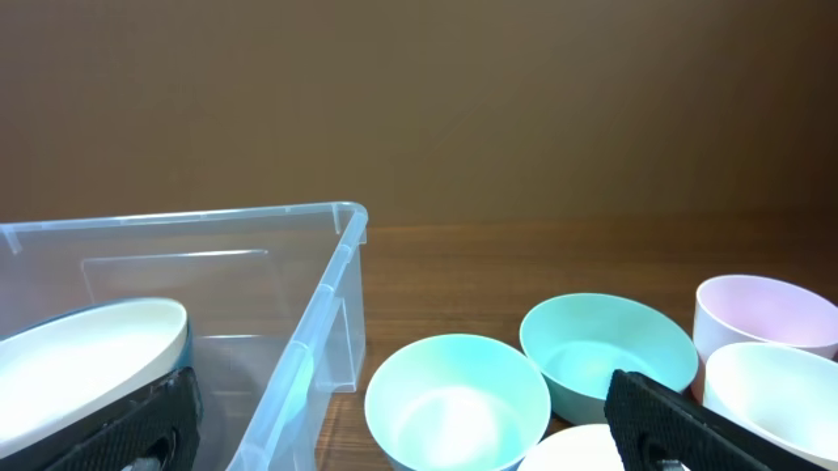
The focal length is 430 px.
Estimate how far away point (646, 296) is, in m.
0.431
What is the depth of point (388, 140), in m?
0.587
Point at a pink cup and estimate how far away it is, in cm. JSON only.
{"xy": [752, 308], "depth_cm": 30.6}
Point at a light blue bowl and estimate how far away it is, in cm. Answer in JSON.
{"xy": [458, 397], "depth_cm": 32.7}
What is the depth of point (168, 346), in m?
0.296
